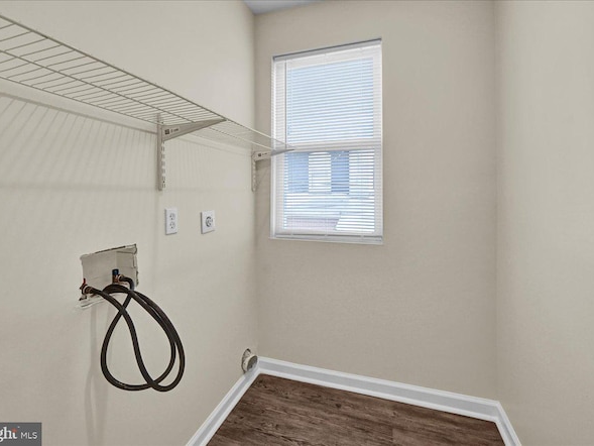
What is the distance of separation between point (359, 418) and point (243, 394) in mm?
718

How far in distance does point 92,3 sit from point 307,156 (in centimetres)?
133

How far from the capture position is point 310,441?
1604mm

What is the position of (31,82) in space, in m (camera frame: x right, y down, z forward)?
(-0.72, -0.38, 0.84)

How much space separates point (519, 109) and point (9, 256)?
1947 mm

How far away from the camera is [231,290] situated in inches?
74.4

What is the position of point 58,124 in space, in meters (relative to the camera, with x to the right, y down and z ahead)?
(-0.69, -0.29, 0.90)

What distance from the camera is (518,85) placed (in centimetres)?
143

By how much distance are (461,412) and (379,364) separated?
50cm

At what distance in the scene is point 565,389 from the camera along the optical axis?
3.54 feet

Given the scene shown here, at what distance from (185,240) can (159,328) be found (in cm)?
39

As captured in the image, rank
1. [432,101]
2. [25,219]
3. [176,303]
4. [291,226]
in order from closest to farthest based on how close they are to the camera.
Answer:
[25,219] < [176,303] < [432,101] < [291,226]

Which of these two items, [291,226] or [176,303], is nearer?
[176,303]

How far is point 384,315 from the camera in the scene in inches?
77.1

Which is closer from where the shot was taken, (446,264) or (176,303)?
(176,303)

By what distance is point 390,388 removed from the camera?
1.96 m

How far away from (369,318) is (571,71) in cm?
152

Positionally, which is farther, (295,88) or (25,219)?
(295,88)

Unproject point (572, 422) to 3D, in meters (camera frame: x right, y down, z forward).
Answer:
(0.90, 0.65, 1.04)

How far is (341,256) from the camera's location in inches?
79.8

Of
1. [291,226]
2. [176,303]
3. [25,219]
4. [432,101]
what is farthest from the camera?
[291,226]

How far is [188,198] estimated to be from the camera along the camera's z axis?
4.85 ft

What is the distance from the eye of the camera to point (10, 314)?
79 cm
